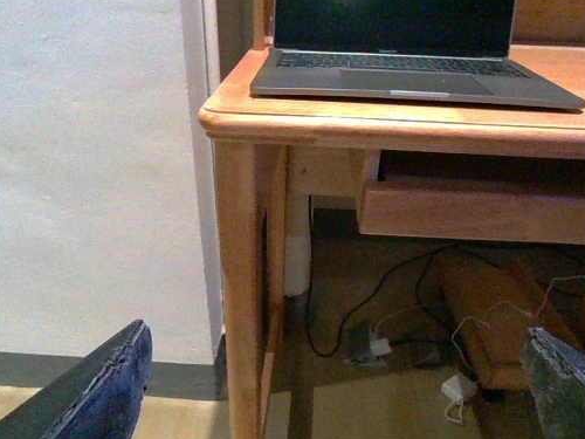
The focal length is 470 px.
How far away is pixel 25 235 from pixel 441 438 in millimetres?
880

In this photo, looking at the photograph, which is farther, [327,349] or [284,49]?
[327,349]

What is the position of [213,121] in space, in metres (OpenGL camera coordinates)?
(-0.064, 0.079, -0.382)

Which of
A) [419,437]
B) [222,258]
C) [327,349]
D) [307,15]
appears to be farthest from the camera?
[327,349]

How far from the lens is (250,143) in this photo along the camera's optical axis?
0.40 meters

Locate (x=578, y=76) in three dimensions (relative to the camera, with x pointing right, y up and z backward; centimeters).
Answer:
(33.4, 16.6, -54.8)

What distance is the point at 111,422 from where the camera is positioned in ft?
0.27

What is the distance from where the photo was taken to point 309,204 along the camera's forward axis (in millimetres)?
998

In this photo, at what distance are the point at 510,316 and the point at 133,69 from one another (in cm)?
98.3

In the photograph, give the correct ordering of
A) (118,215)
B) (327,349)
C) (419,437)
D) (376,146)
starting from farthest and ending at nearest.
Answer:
1. (327,349)
2. (419,437)
3. (118,215)
4. (376,146)

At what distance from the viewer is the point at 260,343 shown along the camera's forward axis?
0.57m

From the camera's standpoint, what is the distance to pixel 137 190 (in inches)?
29.05

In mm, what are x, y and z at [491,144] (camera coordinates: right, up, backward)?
(158, 59, -372)

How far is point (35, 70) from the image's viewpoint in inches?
25.79

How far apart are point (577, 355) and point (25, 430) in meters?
0.10

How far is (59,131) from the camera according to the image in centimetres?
69.6

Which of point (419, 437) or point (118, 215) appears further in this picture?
point (419, 437)

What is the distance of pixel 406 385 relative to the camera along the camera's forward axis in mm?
1051

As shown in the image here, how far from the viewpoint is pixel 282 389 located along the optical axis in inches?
40.61

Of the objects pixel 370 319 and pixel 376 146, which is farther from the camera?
pixel 370 319

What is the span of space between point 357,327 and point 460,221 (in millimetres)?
856

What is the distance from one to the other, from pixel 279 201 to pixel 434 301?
2.068ft

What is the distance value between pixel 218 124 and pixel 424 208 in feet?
0.62
